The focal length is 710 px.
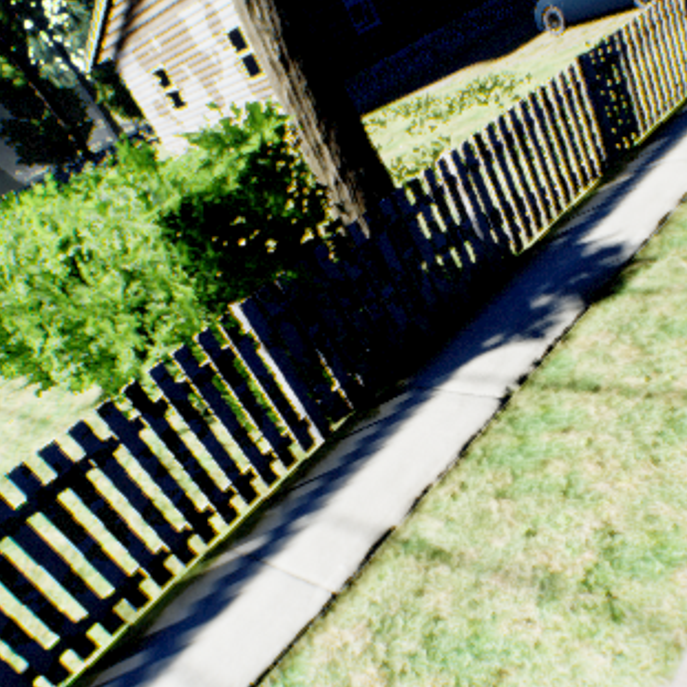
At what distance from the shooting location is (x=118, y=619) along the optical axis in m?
4.78

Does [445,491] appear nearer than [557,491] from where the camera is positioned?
No

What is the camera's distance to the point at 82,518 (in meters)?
6.70

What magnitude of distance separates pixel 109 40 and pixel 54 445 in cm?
2605

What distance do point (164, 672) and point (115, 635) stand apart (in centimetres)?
88

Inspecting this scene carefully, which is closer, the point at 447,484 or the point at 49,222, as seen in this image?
the point at 447,484

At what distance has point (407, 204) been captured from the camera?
612 cm

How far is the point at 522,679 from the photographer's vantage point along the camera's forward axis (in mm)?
2864

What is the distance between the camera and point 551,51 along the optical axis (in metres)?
17.0

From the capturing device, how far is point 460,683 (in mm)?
3014

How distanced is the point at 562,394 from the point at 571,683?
213 cm

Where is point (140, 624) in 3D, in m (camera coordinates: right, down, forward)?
(-1.22, 1.77, 4.66)

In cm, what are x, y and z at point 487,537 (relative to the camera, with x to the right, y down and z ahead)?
(79, 106, 371)

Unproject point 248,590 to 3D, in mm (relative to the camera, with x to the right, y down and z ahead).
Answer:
(-542, 1513, 4403)

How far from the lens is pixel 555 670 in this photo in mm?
2813

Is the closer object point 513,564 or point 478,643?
point 478,643

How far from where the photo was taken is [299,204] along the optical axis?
555 centimetres

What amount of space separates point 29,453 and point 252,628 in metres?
5.68

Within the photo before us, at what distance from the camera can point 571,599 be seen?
308cm

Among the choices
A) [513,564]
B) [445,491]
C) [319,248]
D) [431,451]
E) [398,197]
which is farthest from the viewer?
[398,197]

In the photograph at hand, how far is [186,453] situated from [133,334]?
1.76m

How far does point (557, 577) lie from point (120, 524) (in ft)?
9.39

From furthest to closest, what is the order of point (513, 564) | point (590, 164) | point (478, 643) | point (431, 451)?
point (590, 164), point (431, 451), point (513, 564), point (478, 643)
